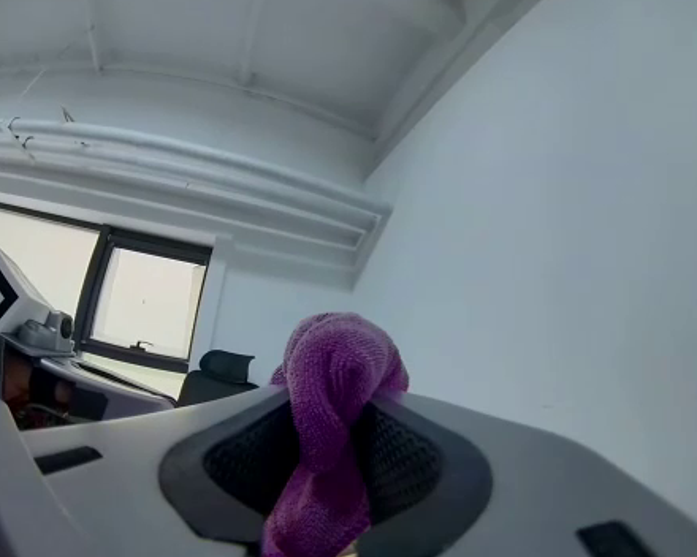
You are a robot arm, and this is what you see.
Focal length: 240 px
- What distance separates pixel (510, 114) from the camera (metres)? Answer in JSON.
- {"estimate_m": 0.758}
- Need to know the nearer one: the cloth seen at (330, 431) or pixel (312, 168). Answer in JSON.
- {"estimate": "cloth seen at (330, 431)"}
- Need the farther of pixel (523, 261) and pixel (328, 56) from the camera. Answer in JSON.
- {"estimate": "pixel (328, 56)"}
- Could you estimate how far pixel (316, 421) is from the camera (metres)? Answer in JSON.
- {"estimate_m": 0.092}
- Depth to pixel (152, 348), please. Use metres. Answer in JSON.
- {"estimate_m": 1.408}
